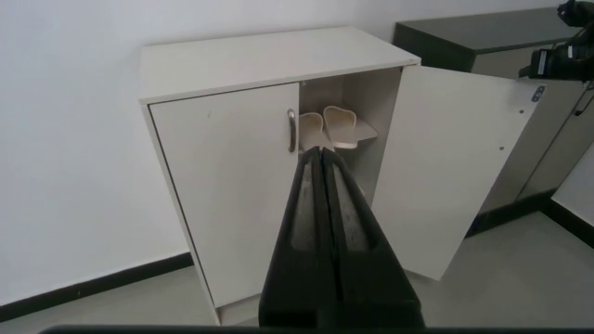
Q1. What's the camera's distance to point (143, 262) in mm?
A1. Roughly 1051 mm

Q2. What's the camera's distance to point (442, 288) in mm?
A2. Roughly 1150 mm

Q3. What's the camera's distance to point (458, 290) in mm?
A3. Roughly 1154 mm

